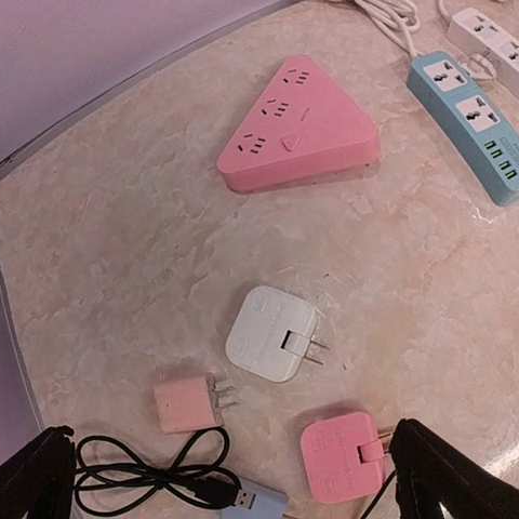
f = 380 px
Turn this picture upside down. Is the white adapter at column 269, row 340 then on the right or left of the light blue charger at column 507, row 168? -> right
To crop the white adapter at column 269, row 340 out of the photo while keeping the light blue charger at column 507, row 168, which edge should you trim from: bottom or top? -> bottom
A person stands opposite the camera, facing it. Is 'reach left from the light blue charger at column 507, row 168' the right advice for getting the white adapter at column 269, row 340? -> no
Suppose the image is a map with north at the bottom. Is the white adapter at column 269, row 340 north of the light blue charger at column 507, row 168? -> yes
